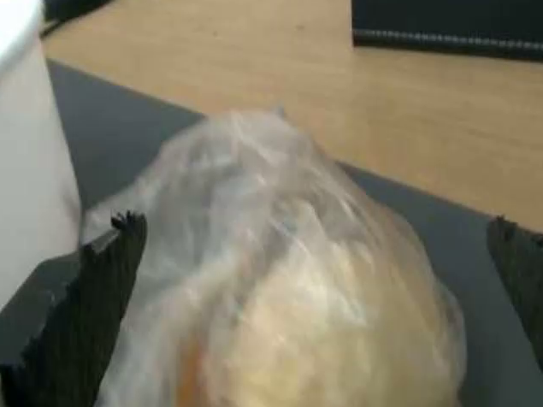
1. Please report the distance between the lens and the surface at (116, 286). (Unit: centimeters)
Roughly 10.7 centimeters.
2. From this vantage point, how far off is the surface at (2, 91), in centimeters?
Estimated at 16.7 centimeters.
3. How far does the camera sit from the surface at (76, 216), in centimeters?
Estimated at 23.8 centimeters.
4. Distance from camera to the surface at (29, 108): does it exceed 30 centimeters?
Nope.
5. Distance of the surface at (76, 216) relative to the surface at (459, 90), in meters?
approx 0.242 meters
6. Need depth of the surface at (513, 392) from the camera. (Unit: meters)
0.140 meters, roughly.
